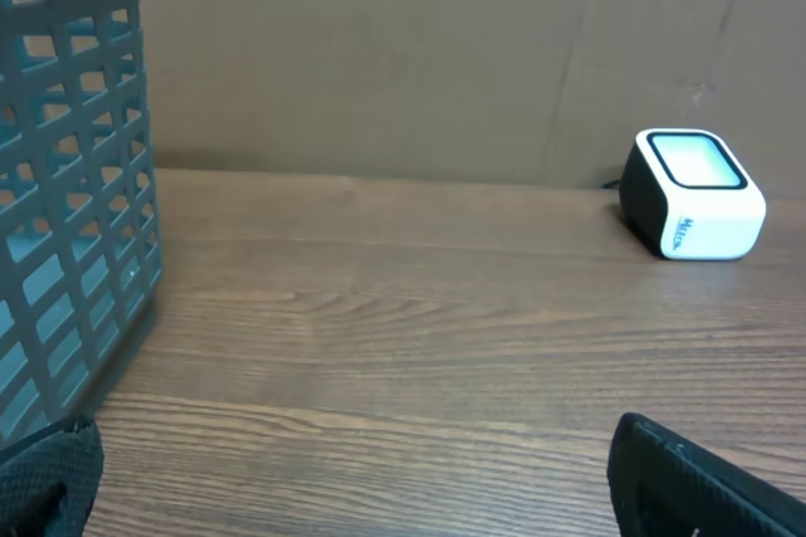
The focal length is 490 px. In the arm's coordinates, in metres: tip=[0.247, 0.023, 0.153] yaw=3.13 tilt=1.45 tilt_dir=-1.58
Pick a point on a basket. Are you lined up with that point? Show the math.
Basket: at (14, 269)
Where the gripper would land, going straight down: below the image
Gap right in the image ~ -0.137 m
Gap up in the image ~ 0.105 m
Image right, in the arm's axes = (cos(yaw), sin(yaw)) = (cos(3.13), sin(3.13)) = (-1.000, 0.012)
Image up, in the arm's axes = (-sin(yaw), cos(yaw)) = (-0.012, -1.000)
Move = gap right * image right + gap up * image up = -0.137 * (-1.000, 0.012) + 0.105 * (-0.012, -1.000) = (0.136, -0.107) m
Target = tip + move = (0.247, 0.023) + (0.136, -0.107) = (0.383, -0.084) m
Distance to move = sqrt(0.136**2 + (-0.107)**2) = 0.173 m
Lined up (within 0.02 m)? 0.173 >= 0.02, so no
